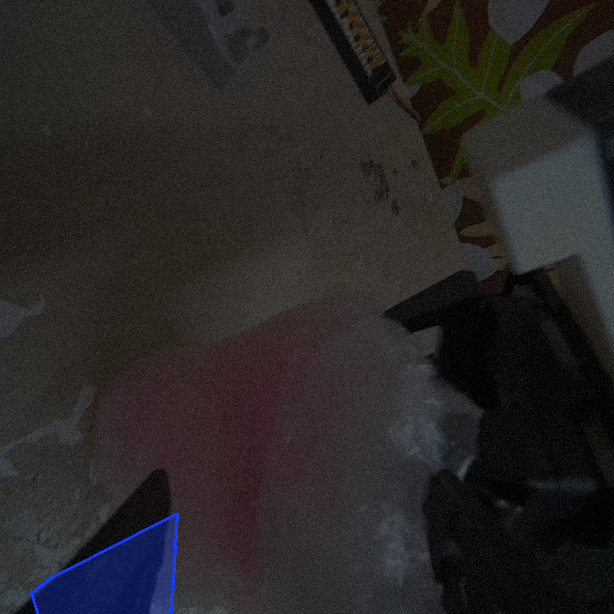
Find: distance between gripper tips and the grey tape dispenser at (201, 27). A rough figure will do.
about 0.32m

